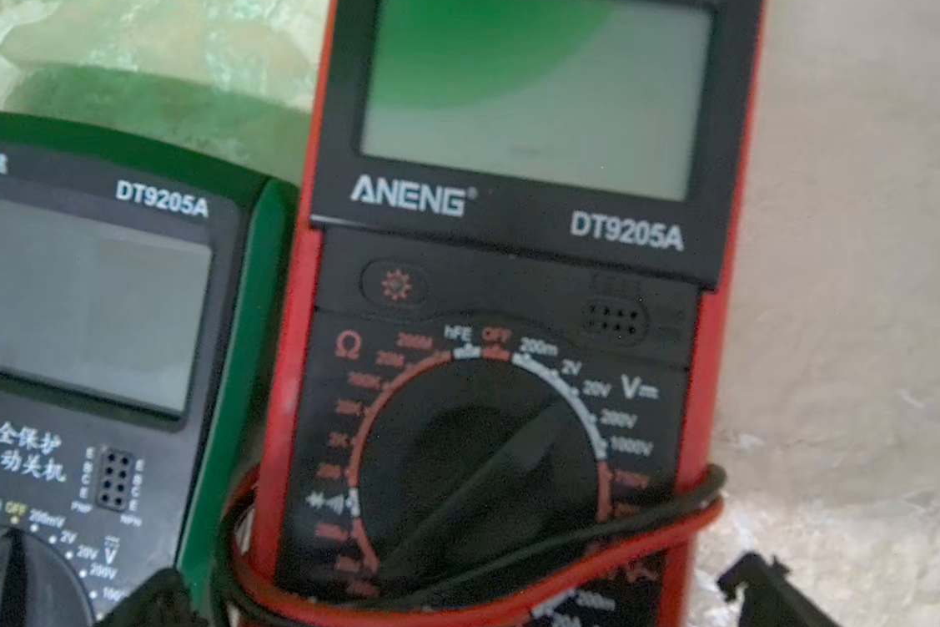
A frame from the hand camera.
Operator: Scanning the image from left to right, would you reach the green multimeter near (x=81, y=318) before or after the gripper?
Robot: before
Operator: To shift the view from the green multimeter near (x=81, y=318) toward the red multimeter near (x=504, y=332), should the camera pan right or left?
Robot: right
